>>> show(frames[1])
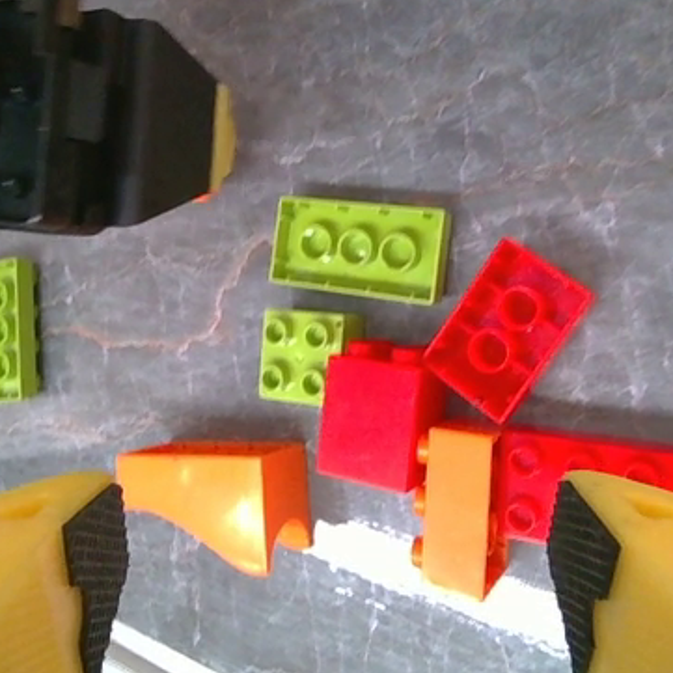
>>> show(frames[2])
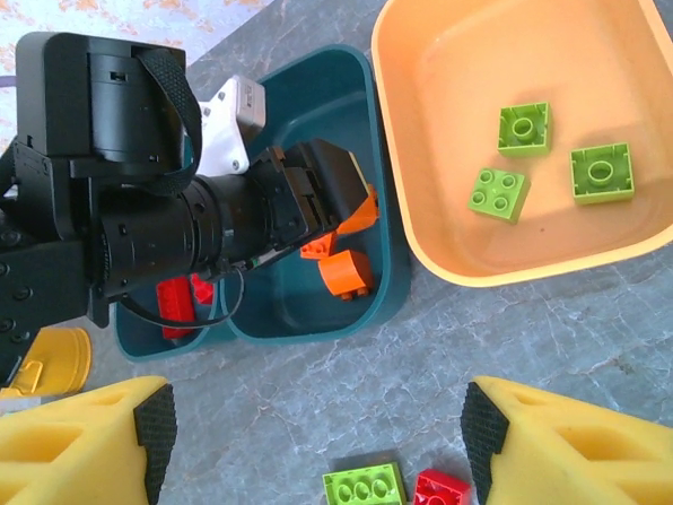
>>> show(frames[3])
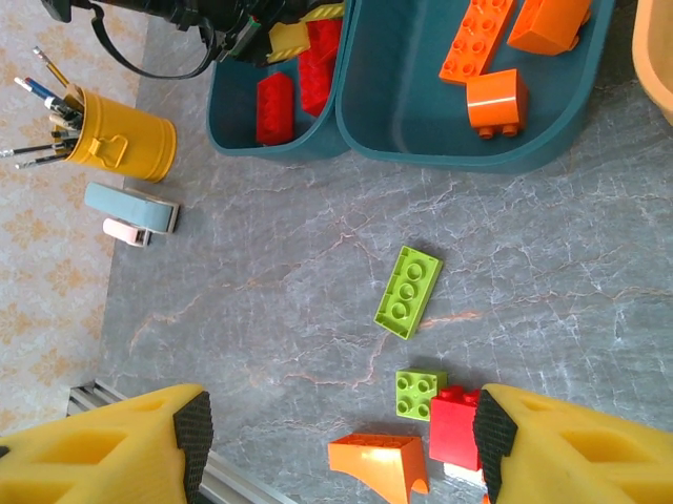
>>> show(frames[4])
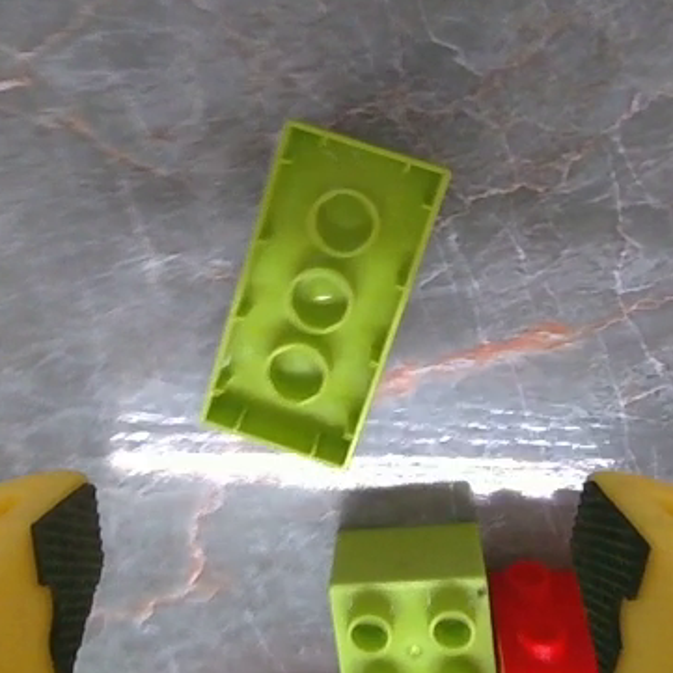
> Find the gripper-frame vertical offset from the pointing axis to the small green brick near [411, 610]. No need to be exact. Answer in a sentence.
To bring the jaws onto the small green brick near [411, 610] vertically in the wrist view, the gripper should travel 6 cm down.
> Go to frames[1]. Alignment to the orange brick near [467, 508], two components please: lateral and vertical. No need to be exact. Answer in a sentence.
Centering the claw on the orange brick near [467, 508] means moving it 4 cm right and 9 cm down.
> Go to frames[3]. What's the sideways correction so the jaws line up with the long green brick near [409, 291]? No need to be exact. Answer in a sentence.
The horizontal offset in the image from the tool tip to the long green brick near [409, 291] is 5 cm right.
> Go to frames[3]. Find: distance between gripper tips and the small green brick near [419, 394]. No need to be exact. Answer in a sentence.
The small green brick near [419, 394] lies roughly 21 cm from the fingertips.
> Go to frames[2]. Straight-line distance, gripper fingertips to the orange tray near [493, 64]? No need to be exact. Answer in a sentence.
The distance separating the orange tray near [493, 64] from the fingertips is 33 cm.
